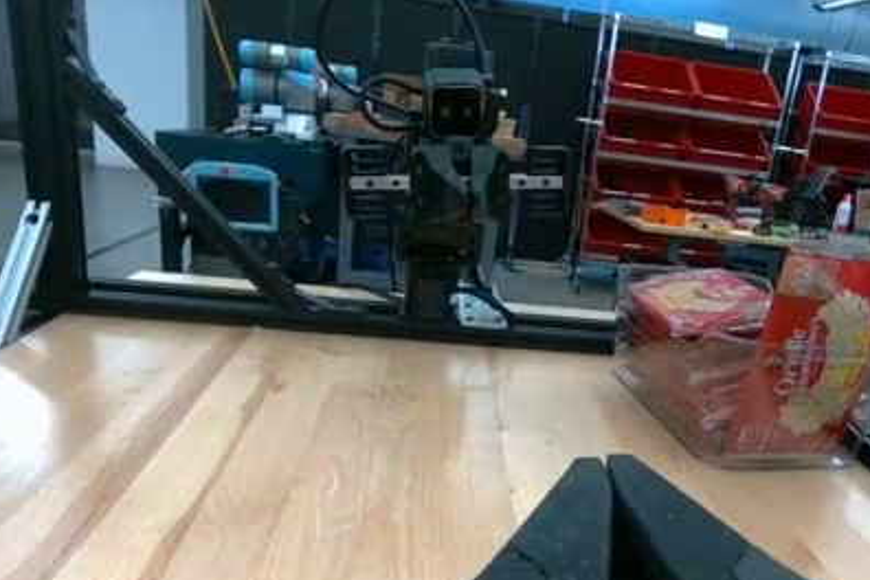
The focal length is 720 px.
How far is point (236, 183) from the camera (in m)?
2.46
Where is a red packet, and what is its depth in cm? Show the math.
Pixel: (842, 293)
Edges: (787, 452), (852, 258)
Apparent span = sqrt((852 - 787)^2 + (452 - 258)^2) = 205 px
True span: about 15.0 cm
Depth = focal length * true span / apparent span = 720 * 15.0 / 205 = 52.7 cm
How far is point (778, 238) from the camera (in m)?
3.18
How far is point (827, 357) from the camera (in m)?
0.51
